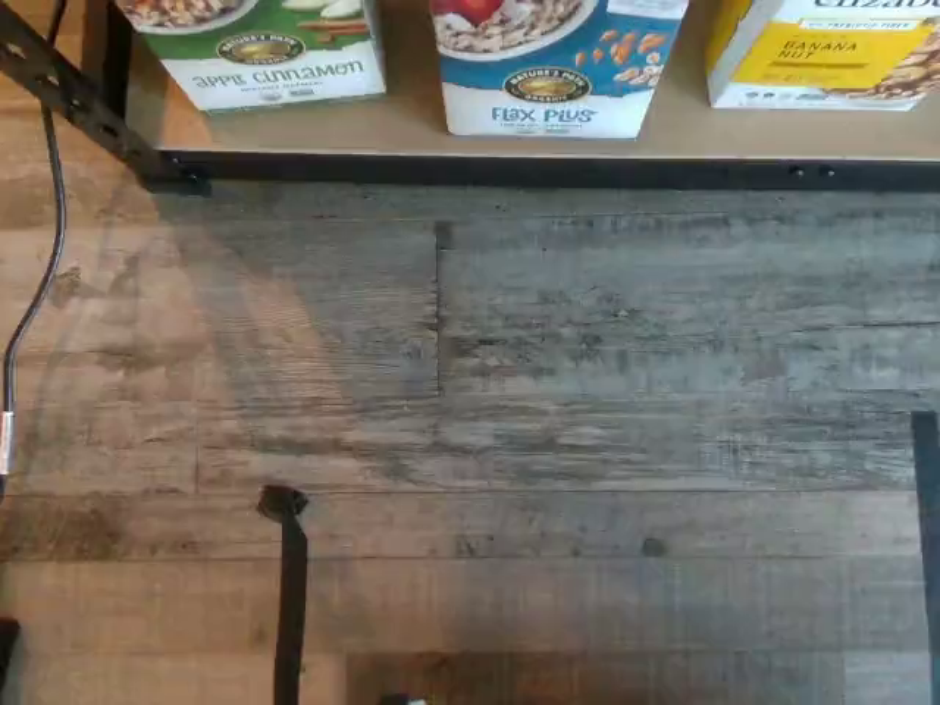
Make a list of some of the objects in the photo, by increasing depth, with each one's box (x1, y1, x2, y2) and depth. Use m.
blue cereal box: [432, 0, 687, 138], 0.487 m
yellow cereal box: [706, 0, 940, 110], 0.502 m
green cereal box: [116, 0, 385, 110], 0.509 m

